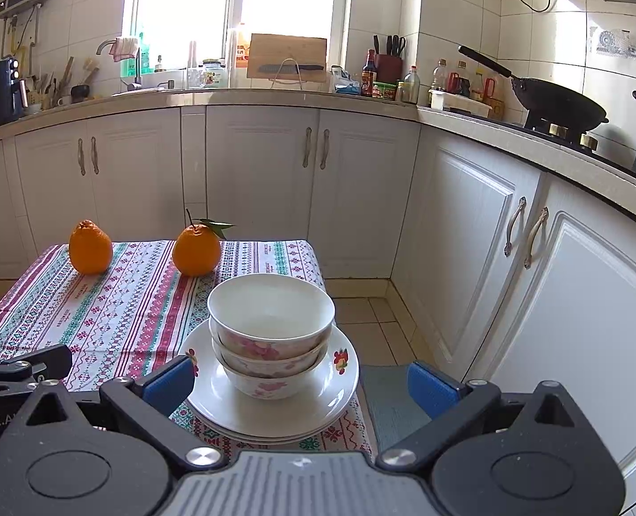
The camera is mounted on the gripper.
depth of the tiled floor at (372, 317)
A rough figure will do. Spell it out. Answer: one hundred thirty-four centimetres
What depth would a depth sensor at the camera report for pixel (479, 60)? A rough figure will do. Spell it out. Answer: seventy centimetres
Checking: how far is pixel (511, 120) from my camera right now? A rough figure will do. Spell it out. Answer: one hundred twenty-one centimetres
